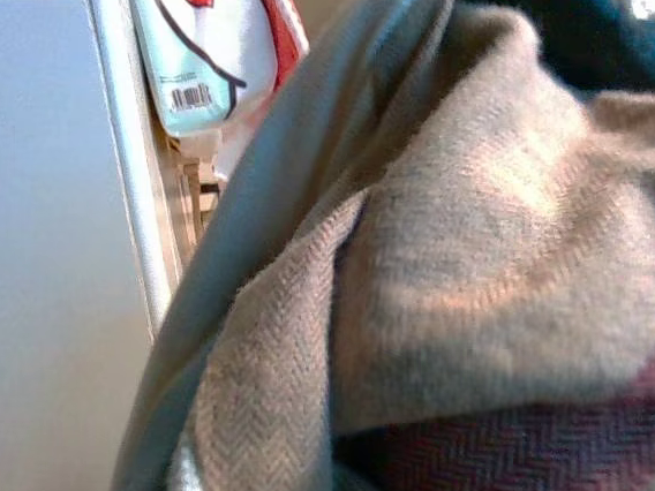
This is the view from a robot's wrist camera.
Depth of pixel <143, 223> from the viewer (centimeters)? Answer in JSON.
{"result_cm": 23.7}

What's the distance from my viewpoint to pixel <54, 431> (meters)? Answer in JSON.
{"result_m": 0.234}

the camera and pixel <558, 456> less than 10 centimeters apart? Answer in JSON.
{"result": true}

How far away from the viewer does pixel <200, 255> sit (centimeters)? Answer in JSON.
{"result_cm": 8.9}

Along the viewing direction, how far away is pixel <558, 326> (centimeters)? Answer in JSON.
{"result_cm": 5.7}

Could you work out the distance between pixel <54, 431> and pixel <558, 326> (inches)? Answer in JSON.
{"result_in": 10.1}

